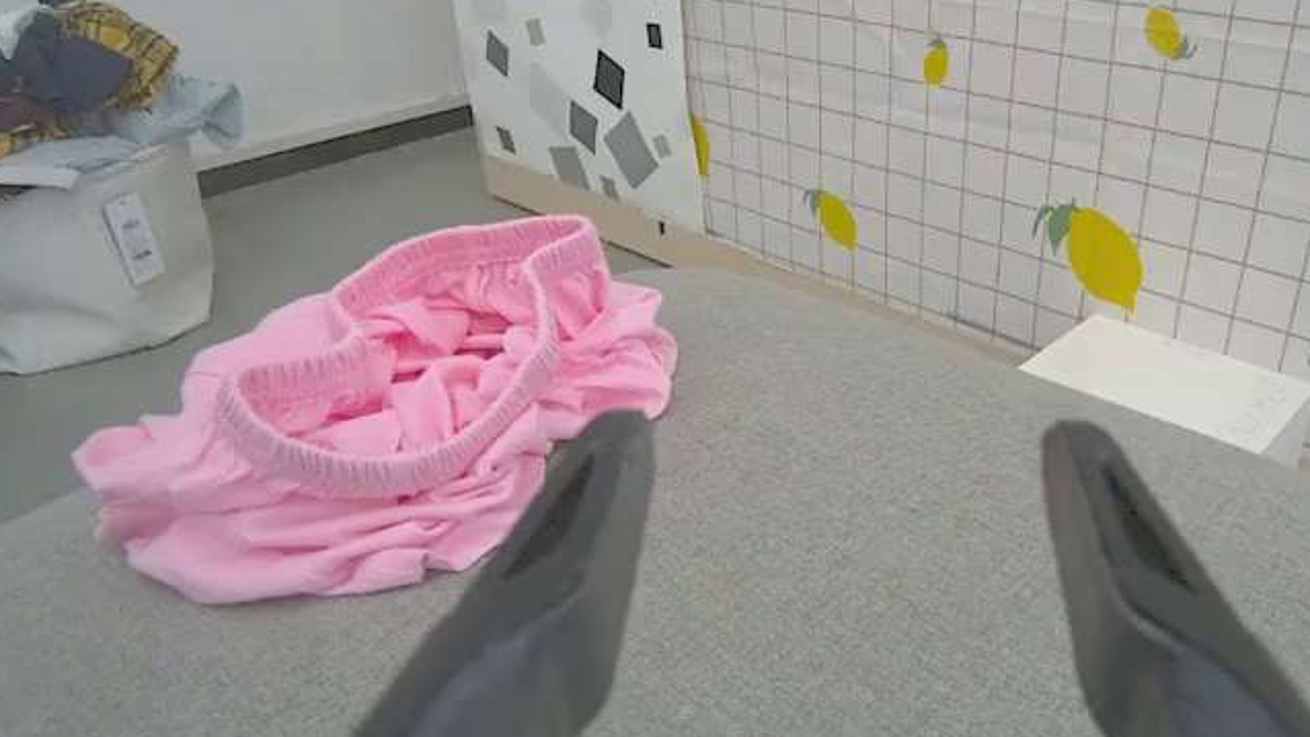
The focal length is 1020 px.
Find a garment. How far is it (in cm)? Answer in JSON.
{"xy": [339, 475], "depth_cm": 33.9}
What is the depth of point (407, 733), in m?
0.071
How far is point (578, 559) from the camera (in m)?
0.089
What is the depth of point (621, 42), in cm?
133.7
